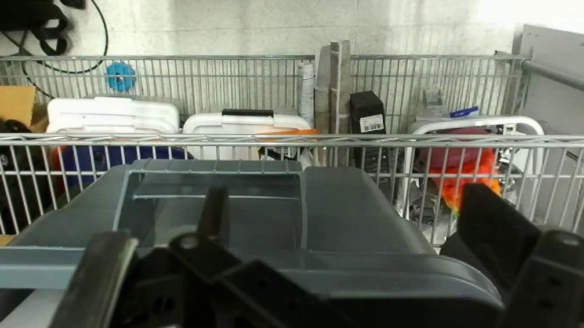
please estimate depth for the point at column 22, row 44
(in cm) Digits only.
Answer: 111.4
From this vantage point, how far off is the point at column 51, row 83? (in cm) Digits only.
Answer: 116.0
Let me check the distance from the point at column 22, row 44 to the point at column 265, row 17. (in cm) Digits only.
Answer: 66.4
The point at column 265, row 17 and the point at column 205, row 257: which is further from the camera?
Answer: point at column 265, row 17
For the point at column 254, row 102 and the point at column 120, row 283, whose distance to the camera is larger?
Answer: point at column 254, row 102
